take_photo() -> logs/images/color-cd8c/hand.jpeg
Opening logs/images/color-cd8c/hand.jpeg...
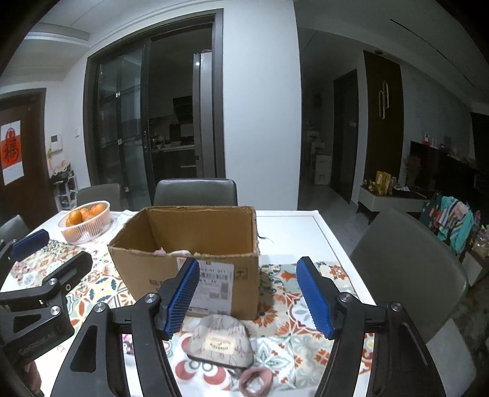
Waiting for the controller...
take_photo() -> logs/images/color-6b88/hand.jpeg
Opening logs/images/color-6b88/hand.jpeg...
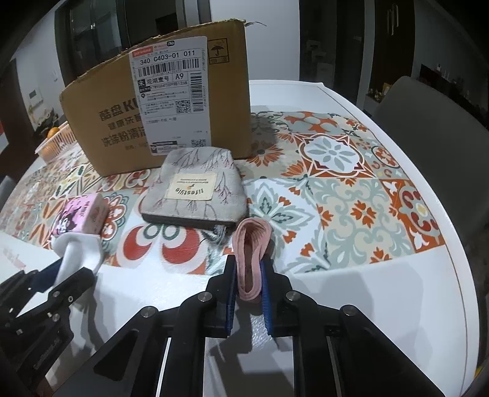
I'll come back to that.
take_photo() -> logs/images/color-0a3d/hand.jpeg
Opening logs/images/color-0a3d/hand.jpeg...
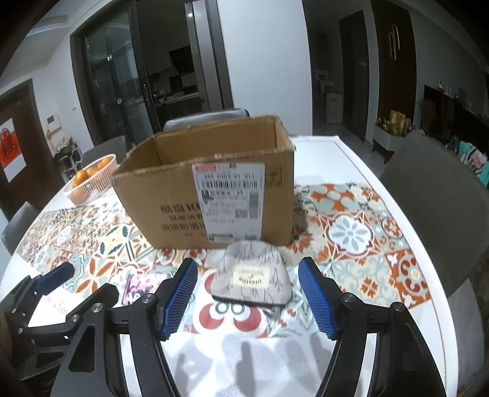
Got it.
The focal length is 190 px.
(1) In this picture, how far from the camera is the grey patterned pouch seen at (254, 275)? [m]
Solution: Around 0.224 m.
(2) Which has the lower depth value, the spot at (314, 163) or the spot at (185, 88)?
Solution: The spot at (314, 163).
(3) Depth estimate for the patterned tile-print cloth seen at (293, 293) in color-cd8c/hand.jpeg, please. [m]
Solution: Around 0.339 m.
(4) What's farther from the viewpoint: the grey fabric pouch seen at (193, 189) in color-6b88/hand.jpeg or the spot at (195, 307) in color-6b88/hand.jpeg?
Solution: The grey fabric pouch seen at (193, 189) in color-6b88/hand.jpeg.
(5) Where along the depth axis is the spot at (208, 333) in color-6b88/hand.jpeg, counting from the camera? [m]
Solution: Around 0.065 m.
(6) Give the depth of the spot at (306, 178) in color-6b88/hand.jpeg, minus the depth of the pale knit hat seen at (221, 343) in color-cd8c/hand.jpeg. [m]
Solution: -0.046 m.
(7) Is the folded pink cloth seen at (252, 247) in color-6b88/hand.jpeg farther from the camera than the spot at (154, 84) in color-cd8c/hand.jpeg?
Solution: No.
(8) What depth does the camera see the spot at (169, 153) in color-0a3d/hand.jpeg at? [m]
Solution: Around 0.325 m.
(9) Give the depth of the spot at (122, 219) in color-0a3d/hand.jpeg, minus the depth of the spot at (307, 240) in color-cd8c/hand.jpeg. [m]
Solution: -0.138 m.
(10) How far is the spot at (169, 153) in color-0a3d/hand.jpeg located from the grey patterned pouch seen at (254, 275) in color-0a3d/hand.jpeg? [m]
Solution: Around 0.263 m.
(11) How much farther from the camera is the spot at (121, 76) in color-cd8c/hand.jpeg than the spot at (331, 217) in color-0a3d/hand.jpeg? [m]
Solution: 0.891 m.
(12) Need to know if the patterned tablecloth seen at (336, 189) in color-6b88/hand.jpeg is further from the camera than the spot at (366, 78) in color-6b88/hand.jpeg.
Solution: No.
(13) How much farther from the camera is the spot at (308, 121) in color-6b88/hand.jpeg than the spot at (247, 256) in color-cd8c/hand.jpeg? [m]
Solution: 0.054 m.
